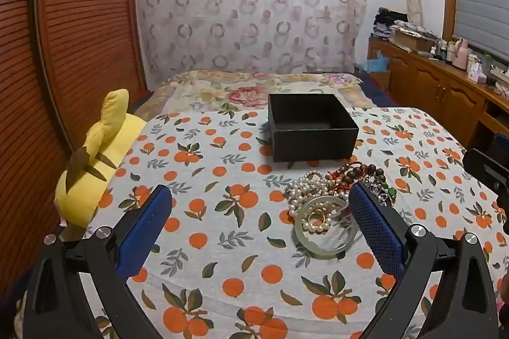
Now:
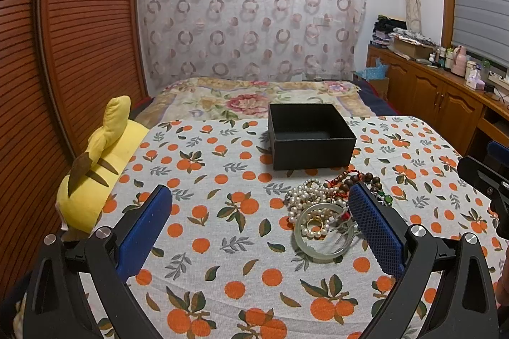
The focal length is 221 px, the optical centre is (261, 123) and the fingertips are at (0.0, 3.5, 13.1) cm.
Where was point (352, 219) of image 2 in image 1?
[353, 216]
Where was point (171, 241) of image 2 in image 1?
[168, 236]
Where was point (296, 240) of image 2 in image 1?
[297, 234]
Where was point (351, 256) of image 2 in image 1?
[354, 252]
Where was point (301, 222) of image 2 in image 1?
[302, 215]
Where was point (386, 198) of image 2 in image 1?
[390, 190]
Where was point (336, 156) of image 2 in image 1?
[338, 147]
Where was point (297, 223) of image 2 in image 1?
[298, 217]
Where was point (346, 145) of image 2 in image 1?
[348, 136]
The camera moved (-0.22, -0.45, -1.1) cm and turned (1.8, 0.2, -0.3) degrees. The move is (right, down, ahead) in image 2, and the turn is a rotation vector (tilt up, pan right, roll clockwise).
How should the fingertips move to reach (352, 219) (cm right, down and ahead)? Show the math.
In image 1: (353, 216)
Lens distortion: too large to triangulate
Depth by eye: about 23.7 cm
Right of the camera: about 11.2 cm
Down from the camera: about 11.7 cm
From the fingertips = (right, down, depth) - fingertips = (11.2, 11.7, 23.7) - (0.0, 3.5, 13.1) = (11.2, 8.2, 10.6) cm
Between the fingers? no
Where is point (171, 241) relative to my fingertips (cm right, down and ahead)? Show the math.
In image 1: (168, 236)
Lens distortion: too large to triangulate
Depth by eye: about 22.0 cm
Right of the camera: about -10.6 cm
Down from the camera: about 13.9 cm
From the fingertips = (right, down, depth) - fingertips = (-10.6, 13.9, 22.0) - (0.0, 3.5, 13.1) = (-10.6, 10.4, 8.9) cm
Between the fingers? no
